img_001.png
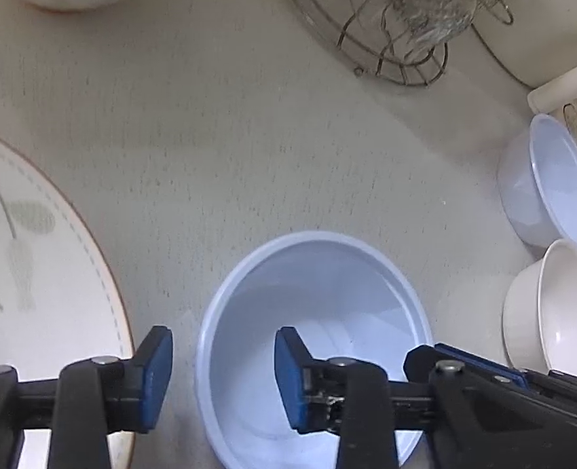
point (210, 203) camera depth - 25 cm
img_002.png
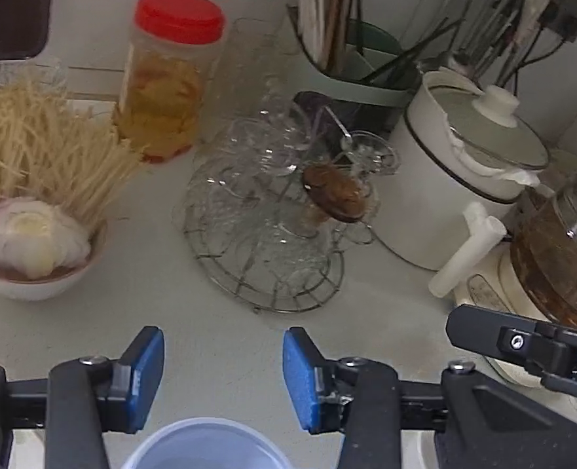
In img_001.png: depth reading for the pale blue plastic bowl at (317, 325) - 23 cm
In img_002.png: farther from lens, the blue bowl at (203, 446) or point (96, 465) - the blue bowl at (203, 446)
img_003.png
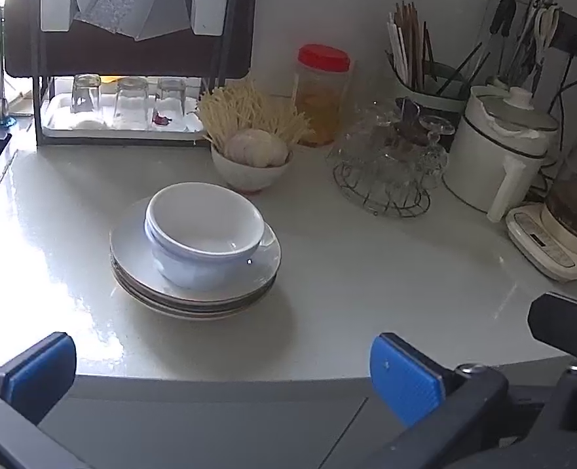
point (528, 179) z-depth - 81 cm
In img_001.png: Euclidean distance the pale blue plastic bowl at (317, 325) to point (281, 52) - 17 cm
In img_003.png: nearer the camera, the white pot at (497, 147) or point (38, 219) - point (38, 219)
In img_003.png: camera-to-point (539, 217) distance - 81 cm
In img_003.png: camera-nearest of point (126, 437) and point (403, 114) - point (126, 437)
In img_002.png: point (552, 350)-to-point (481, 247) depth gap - 33 cm
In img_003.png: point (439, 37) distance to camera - 91 cm
